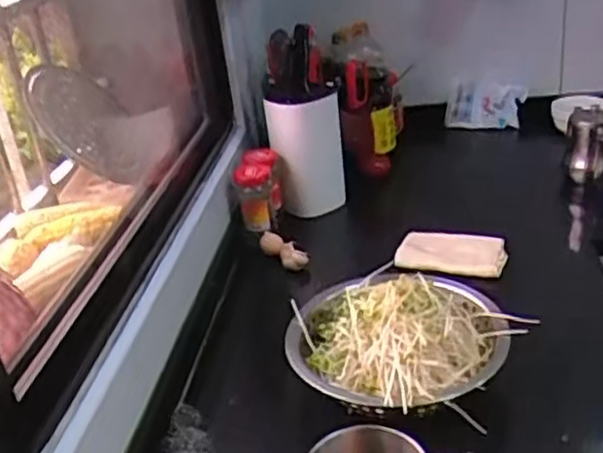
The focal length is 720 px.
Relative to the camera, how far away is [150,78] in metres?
1.370

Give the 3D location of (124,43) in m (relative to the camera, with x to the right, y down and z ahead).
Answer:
(-0.333, -0.345, 1.348)

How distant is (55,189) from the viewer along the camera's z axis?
1213 millimetres

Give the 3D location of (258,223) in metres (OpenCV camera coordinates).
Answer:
(-0.079, -0.006, 1.319)

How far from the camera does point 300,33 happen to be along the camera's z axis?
1.272 meters

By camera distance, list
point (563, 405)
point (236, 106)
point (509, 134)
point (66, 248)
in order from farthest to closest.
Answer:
1. point (509, 134)
2. point (236, 106)
3. point (66, 248)
4. point (563, 405)

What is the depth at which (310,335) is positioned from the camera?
0.940 metres

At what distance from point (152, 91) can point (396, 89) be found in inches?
23.31

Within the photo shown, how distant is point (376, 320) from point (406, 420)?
12.1 centimetres

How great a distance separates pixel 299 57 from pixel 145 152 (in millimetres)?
332

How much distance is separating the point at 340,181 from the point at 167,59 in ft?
1.345

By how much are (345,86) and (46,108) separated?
0.667 metres

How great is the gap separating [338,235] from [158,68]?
48.1cm

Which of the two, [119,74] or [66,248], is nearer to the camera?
[66,248]

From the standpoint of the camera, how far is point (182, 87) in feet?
4.464

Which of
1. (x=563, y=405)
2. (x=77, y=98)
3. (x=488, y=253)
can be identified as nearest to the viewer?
(x=563, y=405)

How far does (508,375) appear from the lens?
0.852 m

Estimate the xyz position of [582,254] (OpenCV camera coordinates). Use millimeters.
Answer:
(469, 46, 1199)

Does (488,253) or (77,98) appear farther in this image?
(77,98)

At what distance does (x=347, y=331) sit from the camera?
2.864 feet

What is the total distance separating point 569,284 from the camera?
1191mm

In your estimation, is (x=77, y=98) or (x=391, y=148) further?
(x=391, y=148)

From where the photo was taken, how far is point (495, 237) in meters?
1.198
